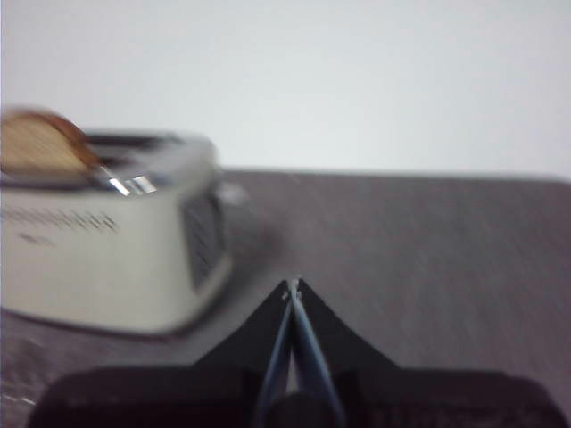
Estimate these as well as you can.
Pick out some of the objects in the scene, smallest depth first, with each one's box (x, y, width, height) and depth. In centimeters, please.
cream toaster: [1, 134, 230, 199], 34.7 cm
bread slice: [0, 111, 100, 65], 35.6 cm

